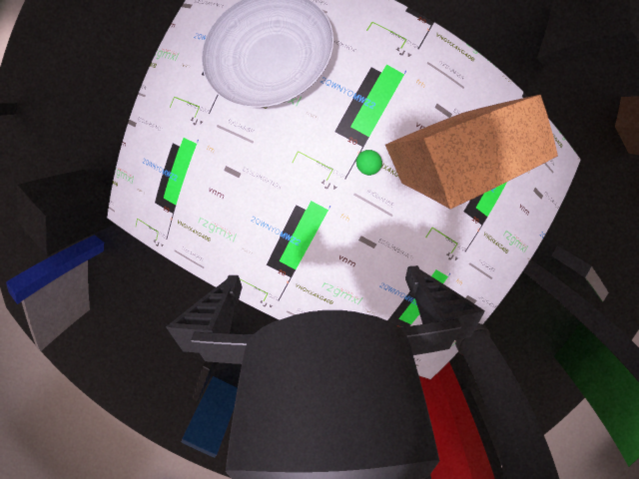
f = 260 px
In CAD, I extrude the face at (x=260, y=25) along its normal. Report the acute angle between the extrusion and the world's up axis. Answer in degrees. 34°
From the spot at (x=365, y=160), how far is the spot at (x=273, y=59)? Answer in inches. 9.6 inches
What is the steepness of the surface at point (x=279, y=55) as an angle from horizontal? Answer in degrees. 0°
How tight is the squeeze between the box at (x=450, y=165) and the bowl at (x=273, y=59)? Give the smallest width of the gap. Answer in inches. 5.7 inches
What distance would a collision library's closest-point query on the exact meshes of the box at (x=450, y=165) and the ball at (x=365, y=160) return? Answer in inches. 0.7 inches
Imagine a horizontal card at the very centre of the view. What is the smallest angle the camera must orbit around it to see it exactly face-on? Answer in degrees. 19°
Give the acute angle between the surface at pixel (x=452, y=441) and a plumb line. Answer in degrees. 0°
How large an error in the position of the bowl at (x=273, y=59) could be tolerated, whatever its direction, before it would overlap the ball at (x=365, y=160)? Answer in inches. 5.1 inches
